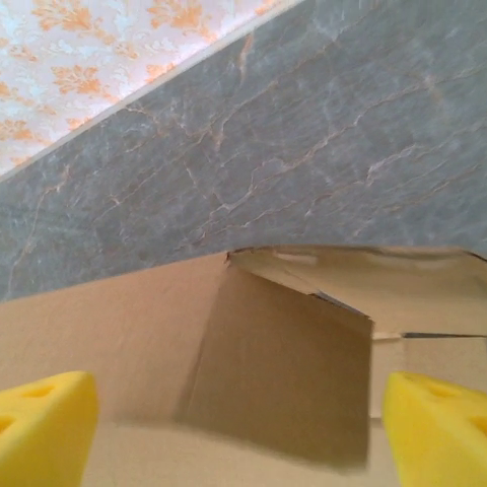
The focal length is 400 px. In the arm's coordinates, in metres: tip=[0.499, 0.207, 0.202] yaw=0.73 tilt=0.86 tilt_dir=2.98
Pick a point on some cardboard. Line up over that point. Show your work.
Cardboard: pixel (241, 364)
Going straight down, the gripper lands at: (257, 384)
Offset right in the image: about -0.004 m
Offset up in the image: about 0.005 m
Image right, in the arm's axes = (cos(yaw), sin(yaw)) = (cos(0.73), sin(0.73)) = (0.745, 0.667)
Image up, in the arm's axes = (-sin(yaw), cos(yaw)) = (-0.667, 0.745)
Move = offset right * image right + offset up * image up = -0.004 * (0.745, 0.667) + 0.005 * (-0.667, 0.745) = (-0.006, 0.001) m
Target = tip + move = (0.499, 0.207) + (-0.006, 0.001) = (0.493, 0.208) m
Distance to move = sqrt((-0.006)^2 + 0.001^2) = 0.006 m
Lined up before moving (within 0.02 m)? 0.006 < 0.02, so yes
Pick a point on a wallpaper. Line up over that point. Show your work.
Wallpaper: pixel (9, 75)
Going straight down, the gripper lands at: (257, 384)
Offset right in the image: about -0.342 m
Offset up in the image: about 0.254 m
Image right, in the arm's axes = (cos(yaw), sin(yaw)) = (cos(0.73), sin(0.73)) = (0.745, 0.667)
Image up, in the arm's axes = (-sin(yaw), cos(yaw)) = (-0.667, 0.745)
Move = offset right * image right + offset up * image up = -0.342 * (0.745, 0.667) + 0.254 * (-0.667, 0.745) = (-0.424, -0.039) m
Target = tip + move = (0.499, 0.207) + (-0.424, -0.039) = (0.075, 0.168) m
Distance to move = sqrt((-0.424)^2 + (-0.039)^2) = 0.426 m
Lined up before moving (within 0.02 m)? 0.426 >= 0.02, so no
